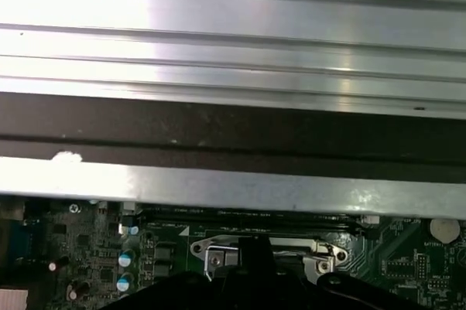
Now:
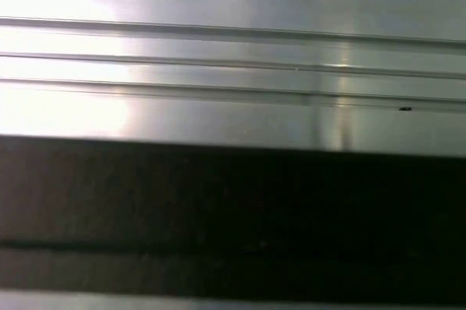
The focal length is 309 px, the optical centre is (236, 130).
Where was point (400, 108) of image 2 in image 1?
[414, 108]
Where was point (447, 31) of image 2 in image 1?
[456, 41]
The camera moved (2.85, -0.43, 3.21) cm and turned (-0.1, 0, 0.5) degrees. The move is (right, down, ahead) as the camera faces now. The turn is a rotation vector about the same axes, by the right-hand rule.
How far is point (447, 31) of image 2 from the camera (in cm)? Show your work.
Match in image 1: (456, 41)
Lens distortion: small
Without the rotation = (456, 41) rotated by (0.1, 0, -0.5) degrees = (455, 38)
Parallax in x = 455 - 447 = 8 px, too small to triangulate
Estimated depth: about 20.3 cm
